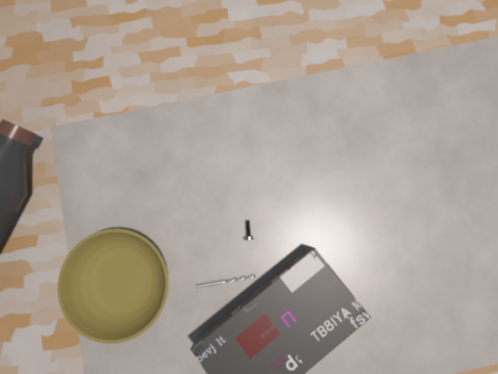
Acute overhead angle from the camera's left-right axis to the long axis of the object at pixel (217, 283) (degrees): 10°
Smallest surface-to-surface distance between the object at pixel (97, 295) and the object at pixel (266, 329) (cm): 4 centimeters
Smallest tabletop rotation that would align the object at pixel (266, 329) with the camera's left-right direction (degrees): 38°
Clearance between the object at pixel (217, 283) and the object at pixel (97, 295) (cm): 3 centimeters
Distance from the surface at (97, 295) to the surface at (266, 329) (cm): 17 centimeters
